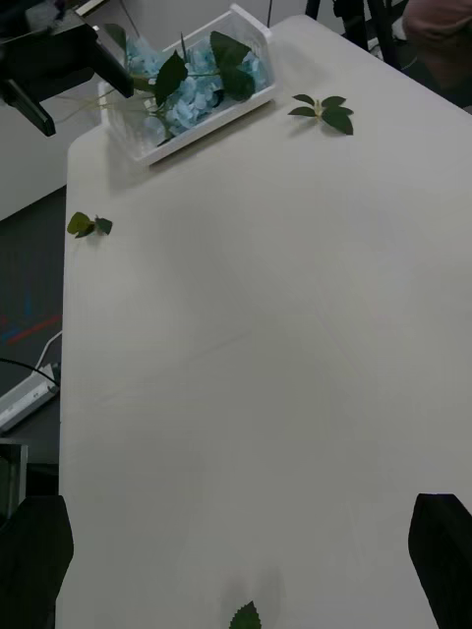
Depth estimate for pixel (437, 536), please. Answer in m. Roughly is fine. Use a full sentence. The z-distance from the camera to pixel (437, 536) is 0.09 m.
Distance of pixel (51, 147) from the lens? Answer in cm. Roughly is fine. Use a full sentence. The range from the camera to pixel (51, 147) is 251 cm.
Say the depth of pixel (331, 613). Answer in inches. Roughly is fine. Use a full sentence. The depth of pixel (331, 613) is 12 in.
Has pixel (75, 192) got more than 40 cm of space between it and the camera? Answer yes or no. Yes
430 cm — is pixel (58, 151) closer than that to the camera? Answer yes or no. Yes
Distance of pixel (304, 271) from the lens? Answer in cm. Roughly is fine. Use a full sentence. The distance from the camera to pixel (304, 271) is 52 cm.
